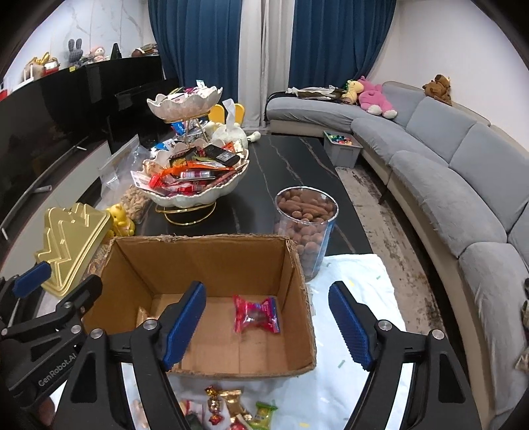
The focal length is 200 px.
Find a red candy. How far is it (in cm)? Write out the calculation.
Pixel: (252, 314)
Edge pixels: (235, 314), (277, 314)
Apparent size = 277 - 235 = 42 px
True size: about 6.0 cm
Distance from the camera = focal length * true size / apparent size = 200 * 6.0 / 42 = 28.6 cm
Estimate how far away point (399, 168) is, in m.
0.895
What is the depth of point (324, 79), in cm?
189.1
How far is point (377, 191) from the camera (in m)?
1.317
